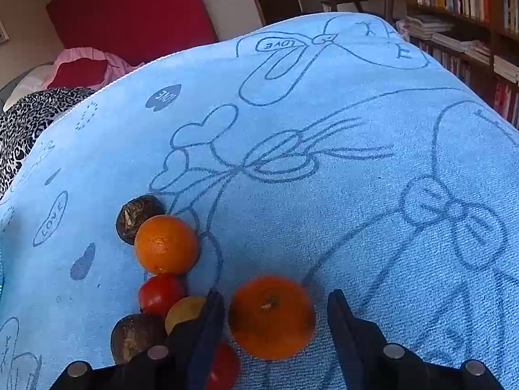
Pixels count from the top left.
Which one is more distant from the lens: the blue cartoon-print cloth or the small red tomato located at [226, 364]?
[A] the blue cartoon-print cloth
[B] the small red tomato
[A]
Tell me how wide the orange fruit located at [272, 310] is.
[A] 37 mm
[B] 53 mm
[C] 75 mm
[D] 105 mm
[A]
Compute the depth of the orange fruit located at [272, 310] in camera coordinates.
[A] 66 mm
[B] 186 mm
[C] 111 mm
[D] 40 mm
[C]
